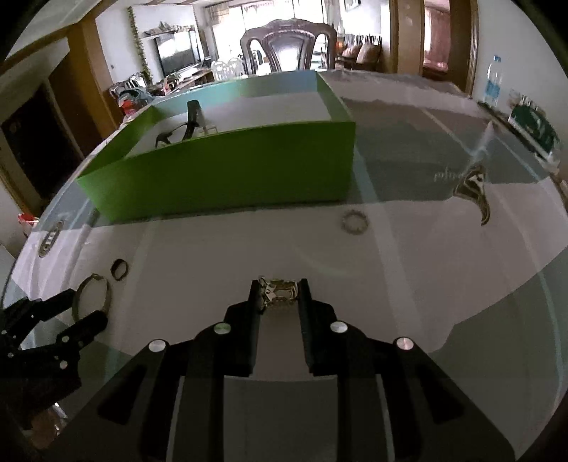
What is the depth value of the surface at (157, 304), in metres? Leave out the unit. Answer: 0.139
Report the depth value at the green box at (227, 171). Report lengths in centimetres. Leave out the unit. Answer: 15.6
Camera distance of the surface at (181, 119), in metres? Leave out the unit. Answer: 0.294
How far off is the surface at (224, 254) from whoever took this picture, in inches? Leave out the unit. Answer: 6.4
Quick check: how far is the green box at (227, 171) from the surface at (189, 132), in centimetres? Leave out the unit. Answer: 19.6
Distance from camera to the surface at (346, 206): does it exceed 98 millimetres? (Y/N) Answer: Y.
